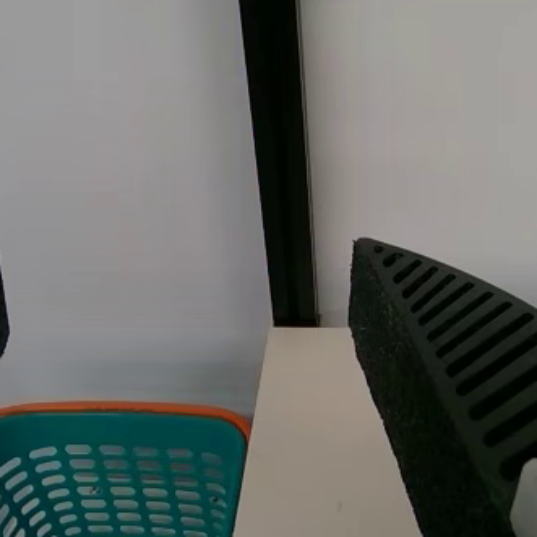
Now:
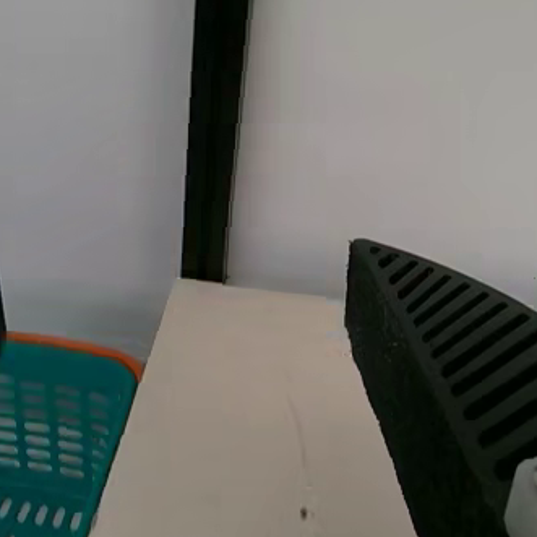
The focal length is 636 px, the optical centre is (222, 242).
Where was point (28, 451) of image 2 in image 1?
[151, 517]
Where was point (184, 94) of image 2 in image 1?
[249, 146]
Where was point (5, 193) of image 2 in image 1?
[94, 268]
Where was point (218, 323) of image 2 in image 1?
[319, 370]
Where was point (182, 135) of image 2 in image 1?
[254, 185]
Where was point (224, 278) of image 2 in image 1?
[317, 321]
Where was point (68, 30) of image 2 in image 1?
[130, 105]
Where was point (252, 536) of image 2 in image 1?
out of view
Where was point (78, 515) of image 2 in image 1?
out of view
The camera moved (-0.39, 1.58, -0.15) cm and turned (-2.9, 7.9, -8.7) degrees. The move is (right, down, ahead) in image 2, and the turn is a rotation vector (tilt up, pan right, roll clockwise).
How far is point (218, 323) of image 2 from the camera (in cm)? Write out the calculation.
Same point in image 1: (319, 370)
Lens distortion: small
Corrected for the turn = (319, 370) rotated by (2.9, -7.9, 8.7) degrees = (213, 342)
Disparity in y = 342 - 323 = 19 px
Pixels from centre = 342 - 242 = 100 px
Depth = (focal length × move down - pixels from centre × move ahead) / disparity = (636 × 1.58 - 100 × (-0.15)) / 19 = (1004.88 - (-15)) / 19 = 1019.88 / 19 = 53.7 cm
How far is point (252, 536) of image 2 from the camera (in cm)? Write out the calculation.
Same point in image 1: out of view, so can't triangulate
Depth by eye ≈ 38.5 cm
